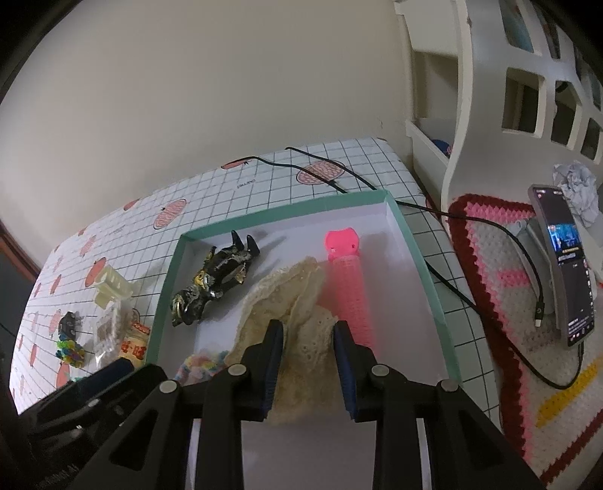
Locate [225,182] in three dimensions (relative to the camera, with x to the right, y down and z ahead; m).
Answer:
(-0.132, -0.137, 0.350)

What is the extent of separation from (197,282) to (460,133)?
266 millimetres

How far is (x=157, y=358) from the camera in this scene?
16.2 cm

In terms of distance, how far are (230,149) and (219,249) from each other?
30.3 cm

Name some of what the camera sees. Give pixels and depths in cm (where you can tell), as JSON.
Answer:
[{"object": "big box", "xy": [418, 258], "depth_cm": 16.3}, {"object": "cream lace cloth", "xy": [298, 294]}, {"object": "pink roller", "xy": [347, 290], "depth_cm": 15.8}]

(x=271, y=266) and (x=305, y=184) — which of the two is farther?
(x=305, y=184)

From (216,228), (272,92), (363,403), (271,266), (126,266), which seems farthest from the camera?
(272,92)

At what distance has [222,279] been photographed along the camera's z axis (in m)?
0.197

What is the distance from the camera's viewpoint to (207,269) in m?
0.193

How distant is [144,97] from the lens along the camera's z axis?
30.0 cm

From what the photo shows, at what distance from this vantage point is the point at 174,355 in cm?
17.9

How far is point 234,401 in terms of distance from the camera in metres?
0.064

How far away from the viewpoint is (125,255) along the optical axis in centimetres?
30.3

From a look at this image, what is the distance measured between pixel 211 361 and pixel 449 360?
0.535 ft

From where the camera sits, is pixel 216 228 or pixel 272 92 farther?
pixel 272 92

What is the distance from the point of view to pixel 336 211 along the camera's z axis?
8.93 inches

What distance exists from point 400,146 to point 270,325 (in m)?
0.479

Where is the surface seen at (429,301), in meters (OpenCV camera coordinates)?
(0.088, 0.026, 0.146)
